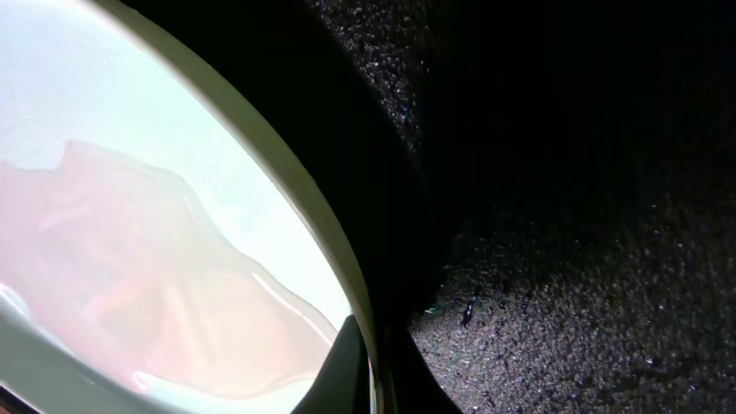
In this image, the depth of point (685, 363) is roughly 8.2 centimeters.
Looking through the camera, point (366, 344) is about 8.2 centimeters away.
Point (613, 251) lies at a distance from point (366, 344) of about 5.5 centimeters.
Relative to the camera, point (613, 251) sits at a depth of 7.4 centimeters.
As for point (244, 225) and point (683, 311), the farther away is point (244, 225).
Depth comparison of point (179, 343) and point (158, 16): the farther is point (179, 343).
